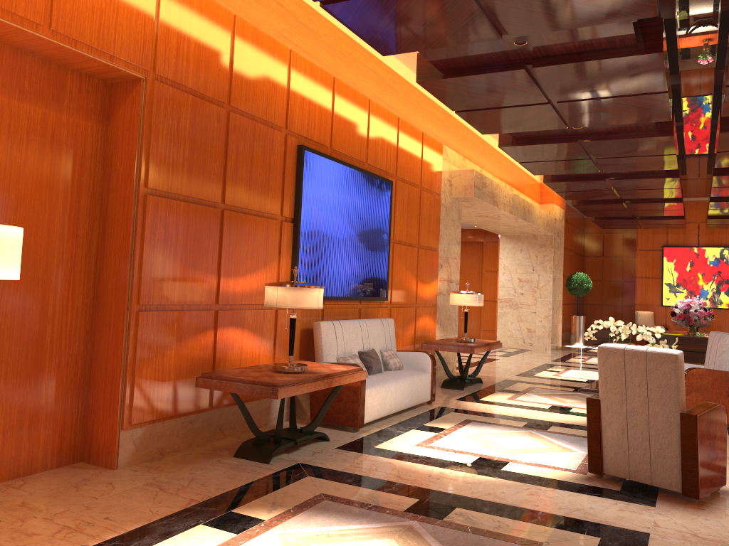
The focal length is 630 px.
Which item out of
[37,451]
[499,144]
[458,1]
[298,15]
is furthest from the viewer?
[499,144]

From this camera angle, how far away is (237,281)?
5166 mm

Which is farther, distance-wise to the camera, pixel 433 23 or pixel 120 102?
pixel 433 23

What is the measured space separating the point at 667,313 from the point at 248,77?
1630cm

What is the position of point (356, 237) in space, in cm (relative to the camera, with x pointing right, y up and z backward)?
(-9, 12, -685)

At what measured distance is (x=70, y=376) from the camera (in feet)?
13.8

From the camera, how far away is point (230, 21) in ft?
16.6

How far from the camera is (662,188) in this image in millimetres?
11325

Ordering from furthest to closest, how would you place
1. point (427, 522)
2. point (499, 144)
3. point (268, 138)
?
1. point (499, 144)
2. point (268, 138)
3. point (427, 522)

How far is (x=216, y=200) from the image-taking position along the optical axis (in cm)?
493

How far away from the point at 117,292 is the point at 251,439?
1.49 meters

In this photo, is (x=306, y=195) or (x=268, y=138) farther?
(x=306, y=195)

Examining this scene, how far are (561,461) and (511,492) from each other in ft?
3.33

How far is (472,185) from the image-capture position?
963 cm

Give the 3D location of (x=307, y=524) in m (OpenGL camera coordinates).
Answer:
(-0.30, -1.47, -3.36)

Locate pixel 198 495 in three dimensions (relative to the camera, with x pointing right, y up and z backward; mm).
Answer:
(-981, -1467, -3724)

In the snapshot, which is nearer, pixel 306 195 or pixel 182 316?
pixel 182 316

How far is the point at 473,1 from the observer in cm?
436

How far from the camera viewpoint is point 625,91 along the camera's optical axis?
6094 millimetres

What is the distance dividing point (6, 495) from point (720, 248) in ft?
60.2

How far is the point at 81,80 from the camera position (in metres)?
4.27

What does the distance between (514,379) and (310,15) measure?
603cm

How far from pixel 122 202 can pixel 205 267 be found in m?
0.82
